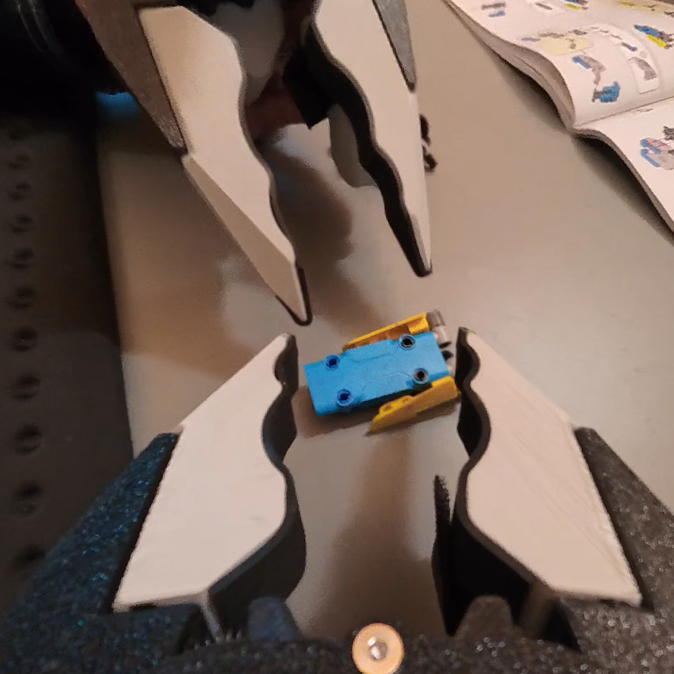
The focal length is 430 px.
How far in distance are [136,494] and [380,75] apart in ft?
0.505

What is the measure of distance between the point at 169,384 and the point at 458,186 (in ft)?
0.607

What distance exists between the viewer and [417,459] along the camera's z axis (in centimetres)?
16.7

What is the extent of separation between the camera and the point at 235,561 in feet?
0.212

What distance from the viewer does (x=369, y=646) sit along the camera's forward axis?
4.9 centimetres

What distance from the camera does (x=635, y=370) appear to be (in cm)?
18.0

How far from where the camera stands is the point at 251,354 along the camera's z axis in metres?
0.198

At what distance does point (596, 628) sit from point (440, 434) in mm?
122

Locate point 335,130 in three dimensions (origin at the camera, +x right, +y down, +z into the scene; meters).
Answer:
(0.001, -0.088, 0.196)

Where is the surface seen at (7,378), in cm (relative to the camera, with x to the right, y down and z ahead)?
(-12.3, 1.8, 17.6)

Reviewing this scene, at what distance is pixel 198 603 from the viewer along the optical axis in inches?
2.36

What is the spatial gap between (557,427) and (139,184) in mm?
252

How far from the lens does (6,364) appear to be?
0.179 m

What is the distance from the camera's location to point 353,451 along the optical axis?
0.559ft

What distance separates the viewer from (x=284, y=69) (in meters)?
0.193

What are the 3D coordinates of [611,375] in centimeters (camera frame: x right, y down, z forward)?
(12.5, 1.8, 17.9)
